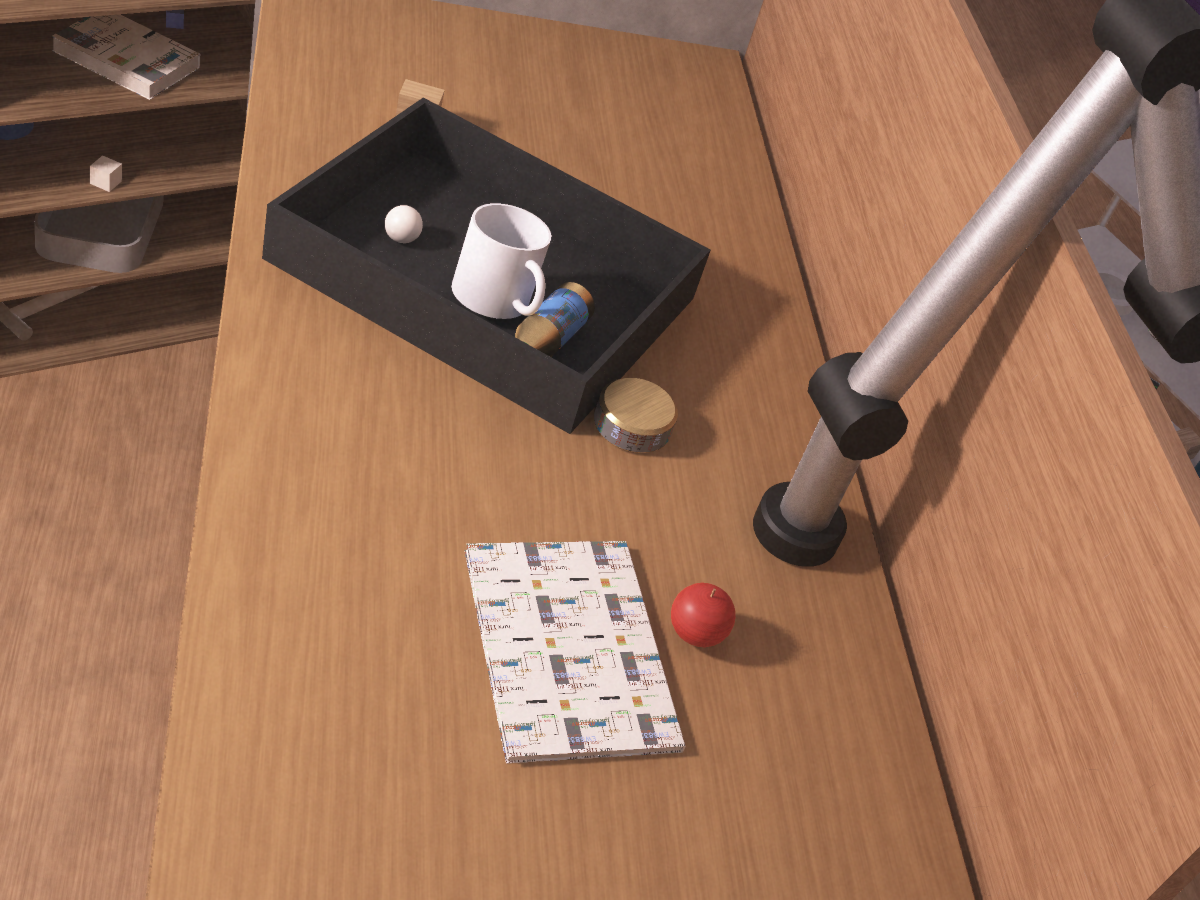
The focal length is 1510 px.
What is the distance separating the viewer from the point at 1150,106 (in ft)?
3.911

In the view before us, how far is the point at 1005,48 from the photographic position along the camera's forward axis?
4.419 meters

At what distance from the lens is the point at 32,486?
98.07 inches

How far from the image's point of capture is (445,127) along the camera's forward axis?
1816mm

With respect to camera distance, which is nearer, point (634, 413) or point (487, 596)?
point (487, 596)

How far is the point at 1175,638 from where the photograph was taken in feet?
3.536

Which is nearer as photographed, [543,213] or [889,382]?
[889,382]

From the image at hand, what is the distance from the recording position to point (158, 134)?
2.636m

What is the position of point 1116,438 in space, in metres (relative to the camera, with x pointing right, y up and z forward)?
(0.402, 0.009, 1.176)

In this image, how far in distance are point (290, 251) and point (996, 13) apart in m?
3.493

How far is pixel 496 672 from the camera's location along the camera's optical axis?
133.4 centimetres

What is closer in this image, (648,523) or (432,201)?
(648,523)

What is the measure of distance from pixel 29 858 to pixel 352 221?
3.297 ft

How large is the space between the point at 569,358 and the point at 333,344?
10.10 inches

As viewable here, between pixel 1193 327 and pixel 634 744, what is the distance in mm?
587

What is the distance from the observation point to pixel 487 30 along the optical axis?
82.79 inches

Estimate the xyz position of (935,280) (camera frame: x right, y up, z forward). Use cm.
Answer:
(29.4, 14.9, 132.3)
